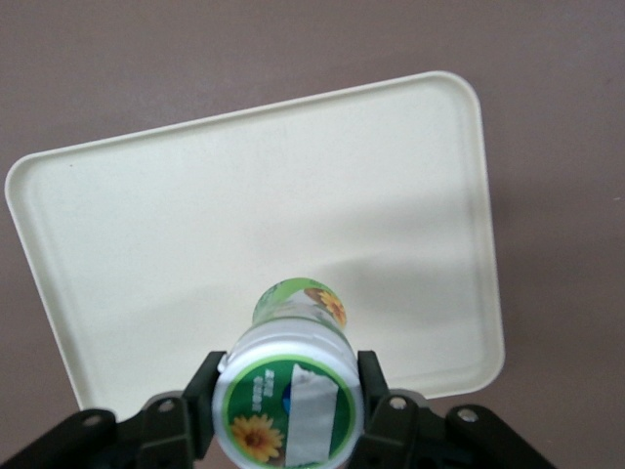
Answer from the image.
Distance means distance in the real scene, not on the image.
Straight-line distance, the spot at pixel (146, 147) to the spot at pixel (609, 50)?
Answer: 36.6 centimetres
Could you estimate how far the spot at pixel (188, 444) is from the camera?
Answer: 9.3 centimetres
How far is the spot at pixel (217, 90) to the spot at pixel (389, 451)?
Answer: 28.5 centimetres
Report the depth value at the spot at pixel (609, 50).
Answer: 28.1 centimetres
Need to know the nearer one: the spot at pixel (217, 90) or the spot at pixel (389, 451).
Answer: The spot at pixel (389, 451)
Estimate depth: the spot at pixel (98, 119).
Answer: 30.1 centimetres
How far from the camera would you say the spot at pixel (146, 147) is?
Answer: 30.4 centimetres
